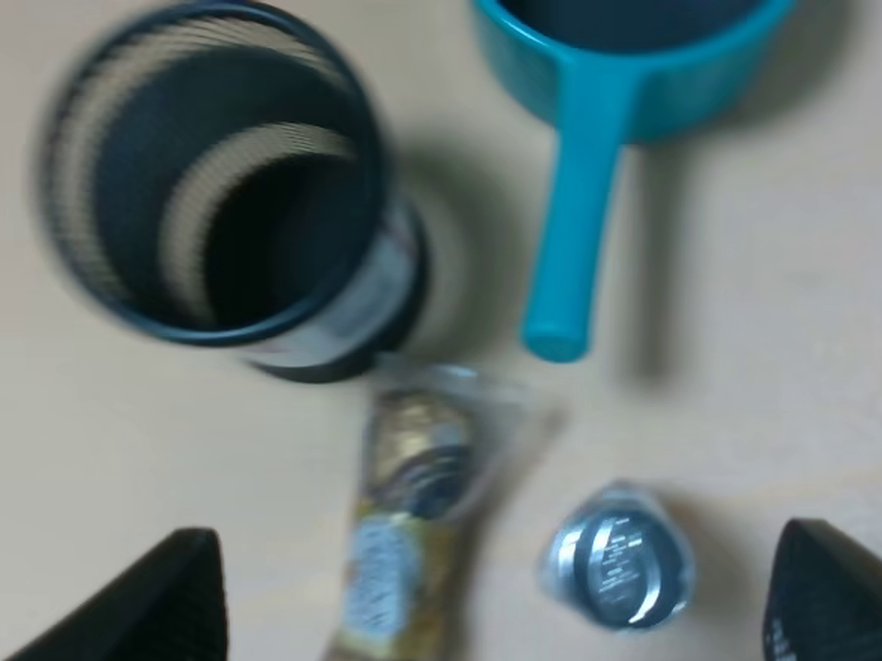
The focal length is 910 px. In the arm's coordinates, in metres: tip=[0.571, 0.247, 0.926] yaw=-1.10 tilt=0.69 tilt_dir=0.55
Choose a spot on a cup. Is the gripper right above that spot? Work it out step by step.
Cup: at (616, 71)
Spot straight below the gripper: (511, 611)
Offset right in the image: about 0.034 m
Offset up in the image: about 0.149 m
Image right, in the arm's axes = (cos(yaw), sin(yaw)) = (cos(-1.10), sin(-1.10)) = (0.454, -0.891)
Image up, in the arm's axes = (-sin(yaw), cos(yaw)) = (0.891, 0.454)
Move = offset right * image right + offset up * image up = 0.034 * (0.454, -0.891) + 0.149 * (0.891, 0.454) = (0.148, 0.037) m
Target = tip + move = (0.571, 0.247) + (0.148, 0.037) = (0.719, 0.284) m
Distance to move = sqrt(0.148^2 + 0.037^2) = 0.153 m
Lined up (within 0.02 m)? 0.153 >= 0.02, so no
